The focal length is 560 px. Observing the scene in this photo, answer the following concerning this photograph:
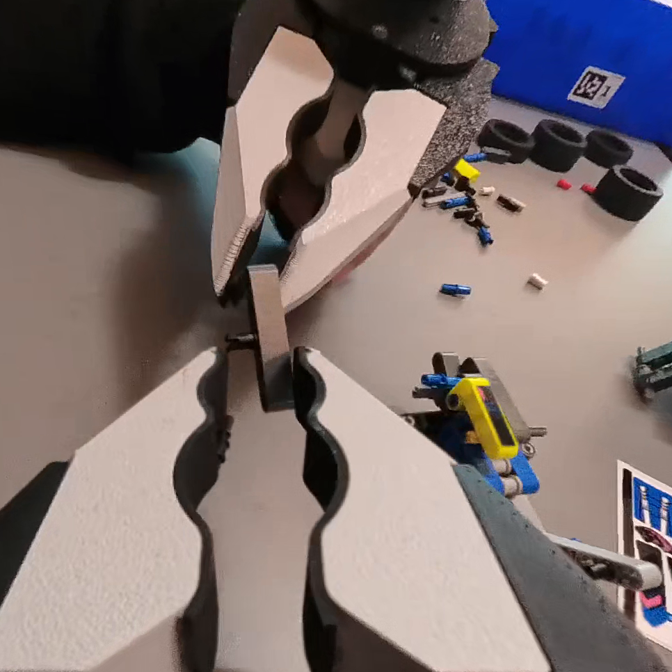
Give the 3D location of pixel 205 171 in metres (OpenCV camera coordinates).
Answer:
(-0.078, -0.092, 0.330)

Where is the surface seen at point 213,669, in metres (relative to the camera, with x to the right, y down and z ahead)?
(-0.035, 0.097, 0.148)

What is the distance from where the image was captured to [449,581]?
7.3 cm

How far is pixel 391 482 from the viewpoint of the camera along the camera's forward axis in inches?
3.52

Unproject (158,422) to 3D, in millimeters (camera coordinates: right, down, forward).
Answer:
(-33, 17, 98)

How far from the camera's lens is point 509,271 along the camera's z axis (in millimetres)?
369

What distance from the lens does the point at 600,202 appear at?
485 mm

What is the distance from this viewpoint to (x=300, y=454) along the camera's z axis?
214 mm

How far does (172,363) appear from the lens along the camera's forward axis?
0.22 metres

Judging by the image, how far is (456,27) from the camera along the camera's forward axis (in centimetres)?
22.4

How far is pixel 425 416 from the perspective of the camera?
0.722ft

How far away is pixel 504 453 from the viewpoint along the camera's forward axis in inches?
7.53
